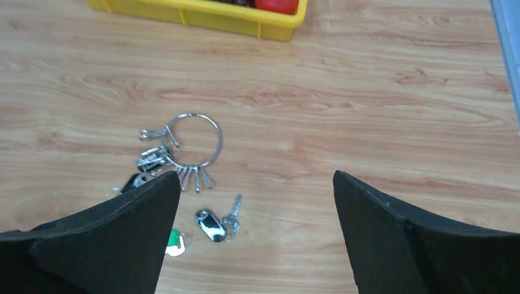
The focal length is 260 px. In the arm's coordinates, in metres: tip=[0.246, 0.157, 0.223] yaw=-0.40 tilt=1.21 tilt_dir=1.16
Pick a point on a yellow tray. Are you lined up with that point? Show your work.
Yellow tray: at (206, 13)
Where the gripper would land if it went straight down: (251, 211)
Offset right in the picture: about -0.068 m
Offset up in the picture: about 0.285 m
Picture right, in the arm's axes = (cos(yaw), sin(yaw)) = (cos(-0.40), sin(-0.40)) = (0.921, -0.389)
Picture up, in the arm's axes = (-sin(yaw), cos(yaw)) = (0.389, 0.921)
Move = offset right * picture right + offset up * picture up = -0.068 * (0.921, -0.389) + 0.285 * (0.389, 0.921) = (0.048, 0.289) m
Goal = tip + move = (0.246, 0.157) + (0.048, 0.289) = (0.294, 0.446) m
Distance to move = sqrt(0.048^2 + 0.289^2) = 0.293 m
Lined up (within 0.02 m)? 0.293 >= 0.02, so no
